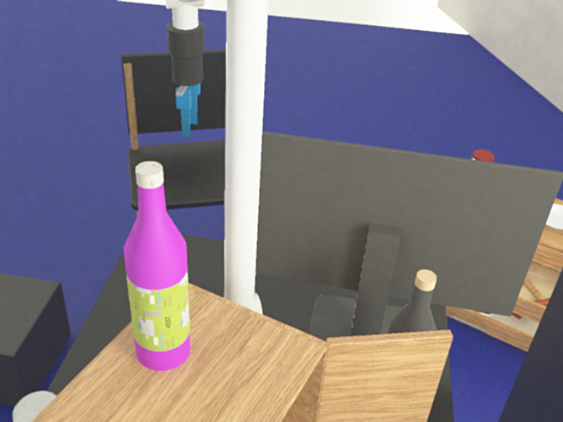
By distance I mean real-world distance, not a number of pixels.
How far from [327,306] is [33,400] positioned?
0.606 meters

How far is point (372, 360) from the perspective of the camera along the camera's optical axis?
957 millimetres

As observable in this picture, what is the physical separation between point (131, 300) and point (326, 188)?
43.5cm

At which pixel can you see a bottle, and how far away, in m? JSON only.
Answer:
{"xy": [157, 277], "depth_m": 0.766}

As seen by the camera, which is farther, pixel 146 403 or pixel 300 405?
pixel 300 405

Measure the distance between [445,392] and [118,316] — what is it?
25.69 inches

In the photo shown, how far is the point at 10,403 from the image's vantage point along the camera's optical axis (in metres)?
2.078

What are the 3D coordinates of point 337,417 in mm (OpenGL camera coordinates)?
(88, -329, -1029)

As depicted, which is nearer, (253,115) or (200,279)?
(253,115)

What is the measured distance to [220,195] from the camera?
7.615 ft

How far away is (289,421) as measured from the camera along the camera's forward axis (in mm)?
1057

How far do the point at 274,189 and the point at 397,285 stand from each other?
30.0 cm

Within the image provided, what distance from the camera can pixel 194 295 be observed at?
0.987m

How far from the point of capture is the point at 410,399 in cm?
102.9

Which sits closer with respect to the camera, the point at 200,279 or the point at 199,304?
the point at 199,304

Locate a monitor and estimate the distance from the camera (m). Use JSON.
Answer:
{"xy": [395, 228], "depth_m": 1.132}

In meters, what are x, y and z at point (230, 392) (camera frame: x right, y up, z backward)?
(-0.067, -0.239, -0.845)

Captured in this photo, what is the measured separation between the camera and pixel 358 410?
1027 millimetres

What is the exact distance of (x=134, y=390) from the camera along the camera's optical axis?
838 mm
